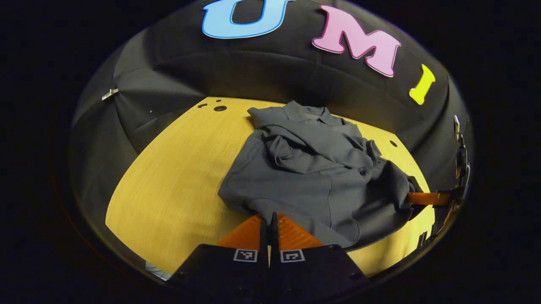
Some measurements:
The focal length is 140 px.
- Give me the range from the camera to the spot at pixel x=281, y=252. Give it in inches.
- 2.6 inches.
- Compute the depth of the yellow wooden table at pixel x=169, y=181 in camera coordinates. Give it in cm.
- 23.1 centimetres.
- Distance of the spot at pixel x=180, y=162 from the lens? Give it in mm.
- The camera is 274 millimetres from the spot at pixel x=180, y=162.
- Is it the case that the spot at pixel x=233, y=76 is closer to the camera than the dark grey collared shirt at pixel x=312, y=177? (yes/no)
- no
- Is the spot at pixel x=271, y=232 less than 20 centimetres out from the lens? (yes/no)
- yes
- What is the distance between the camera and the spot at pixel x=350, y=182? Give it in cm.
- The camera is 24.4 centimetres from the spot at pixel x=350, y=182.
